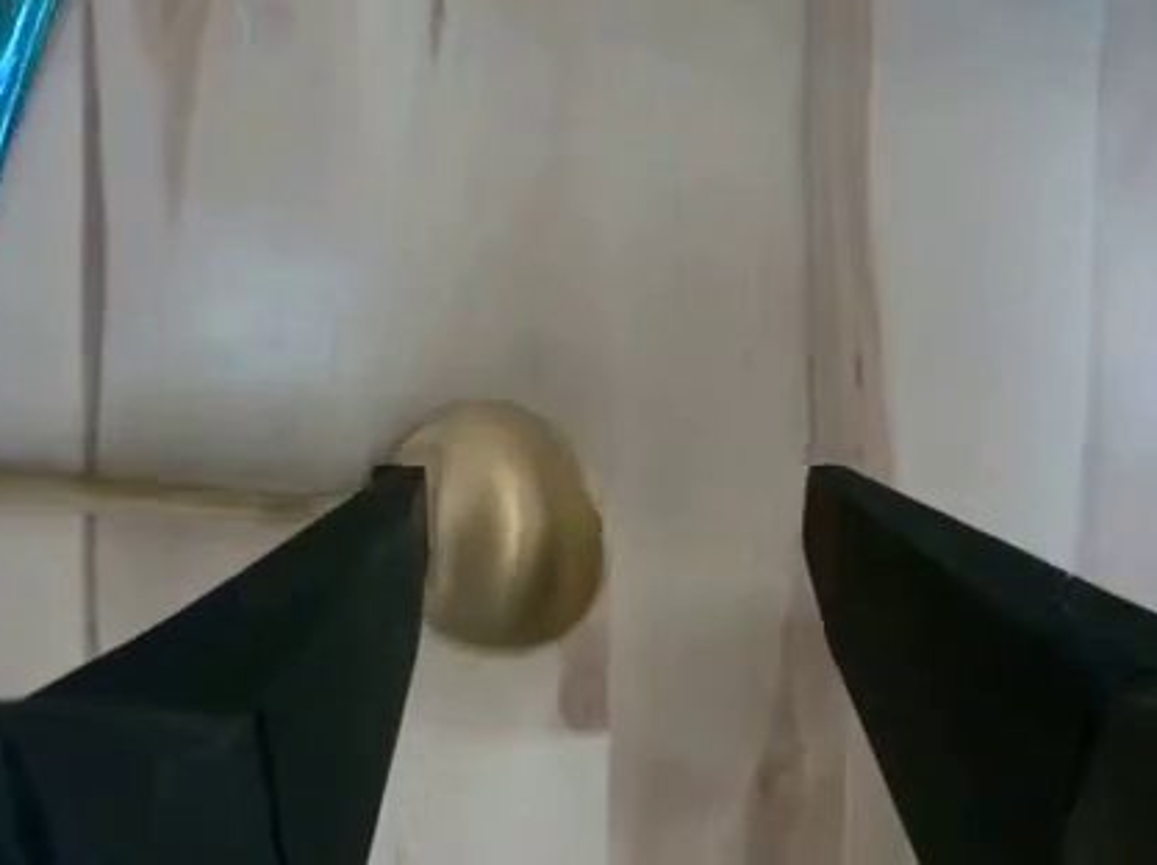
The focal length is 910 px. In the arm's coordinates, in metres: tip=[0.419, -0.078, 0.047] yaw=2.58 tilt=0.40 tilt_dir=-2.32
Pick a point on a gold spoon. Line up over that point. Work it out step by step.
Gold spoon: at (517, 561)
Going straight down, the gripper lands at: (592, 474)
Error right in the image: about -0.013 m
Error up in the image: about -0.013 m
Image right, in the arm's axes = (cos(yaw), sin(yaw)) = (cos(2.58), sin(2.58)) = (-0.846, 0.533)
Image up, in the arm's axes = (-sin(yaw), cos(yaw)) = (-0.533, -0.846)
Move = error right * image right + error up * image up = -0.013 * (-0.846, 0.533) + (-0.013) * (-0.533, -0.846) = (0.018, 0.004) m
Goal = tip + move = (0.419, -0.078) + (0.018, 0.004) = (0.437, -0.074) m
Distance to move = sqrt(0.018^2 + 0.004^2) = 0.018 m
Lined up before moving (within 0.02 m)? 0.018 < 0.02, so yes
